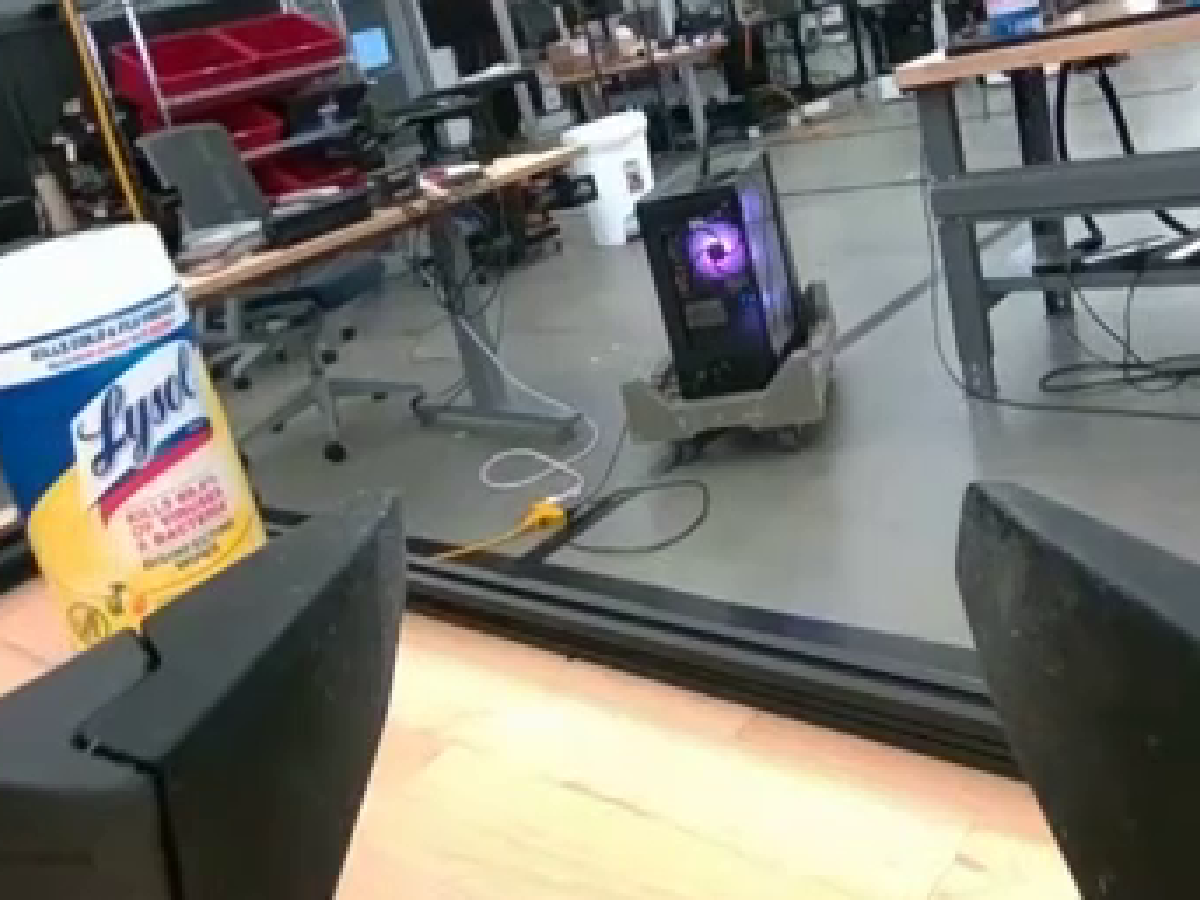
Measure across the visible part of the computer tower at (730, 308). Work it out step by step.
True size ~ 49.3 cm
Opposite edges: (701, 179), (750, 391)
Apparent size = sqrt((750 - 701)**2 + (391 - 179)**2) = 218 px
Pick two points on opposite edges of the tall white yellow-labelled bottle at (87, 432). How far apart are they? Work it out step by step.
True size ~ 9.8 cm
Opposite edges: (1, 465), (210, 385)
Apparent size = sqrt((210 - 1)**2 + (465 - 385)**2) = 224 px
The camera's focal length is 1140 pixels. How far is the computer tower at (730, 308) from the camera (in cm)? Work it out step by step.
Depth = focal length * true size / apparent size = 1140 * 49.3 / 218 = 257.8 cm
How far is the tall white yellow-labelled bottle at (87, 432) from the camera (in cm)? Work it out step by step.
Depth = focal length * true size / apparent size = 1140 * 9.8 / 224 = 49.9 cm
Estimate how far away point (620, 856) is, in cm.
35.7
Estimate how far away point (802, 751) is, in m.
0.384
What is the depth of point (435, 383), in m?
3.558
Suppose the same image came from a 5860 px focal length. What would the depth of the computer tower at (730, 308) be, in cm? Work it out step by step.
Depth = focal length * true size / apparent size = 5860 * 49.3 / 218 = 1325.2 cm
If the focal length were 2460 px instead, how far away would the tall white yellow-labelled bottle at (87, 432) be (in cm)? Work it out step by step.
Depth = focal length * true size / apparent size = 2460 * 9.8 / 224 = 107.6 cm
